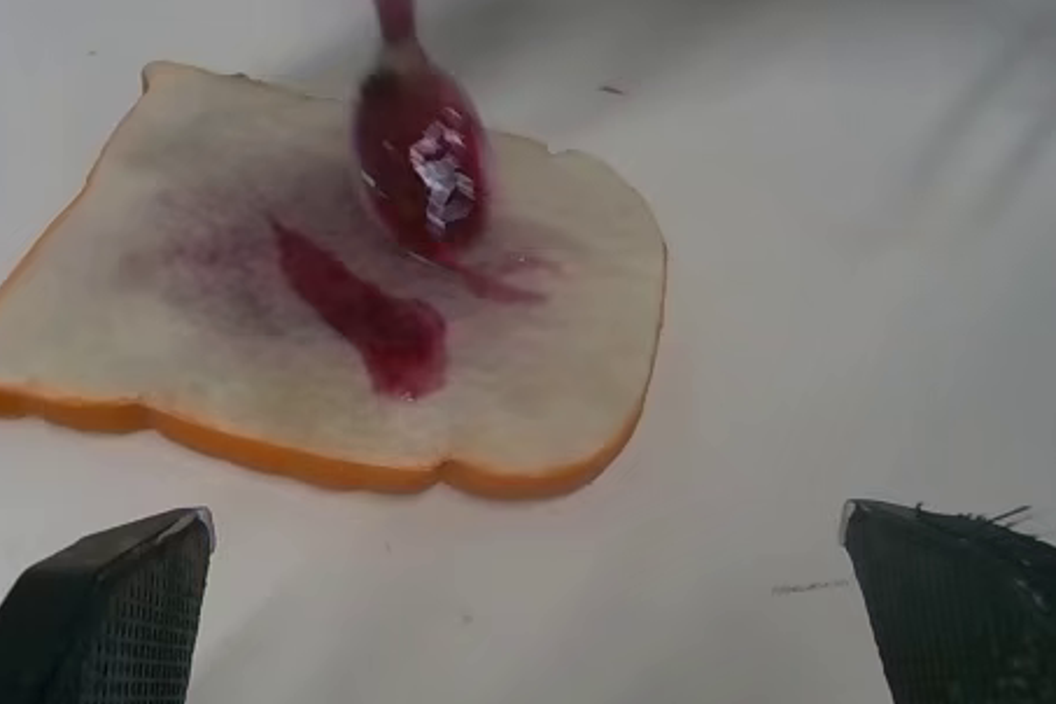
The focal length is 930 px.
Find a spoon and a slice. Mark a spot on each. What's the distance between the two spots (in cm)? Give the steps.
Spoon: pixel (416, 127), depth ≈ 17.8 cm
Slice: pixel (217, 301), depth ≈ 18.2 cm
Difference in the image plane ≈ 5.1 cm
Depth difference = 18.2 − 17.8 = 0.4 cm
Total distance = √(difference in the image plane² + depth difference²) = √(5.1² + 0.4²) = 5.1 cm
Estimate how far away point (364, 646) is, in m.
0.15
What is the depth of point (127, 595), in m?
0.08
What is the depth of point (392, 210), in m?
0.19
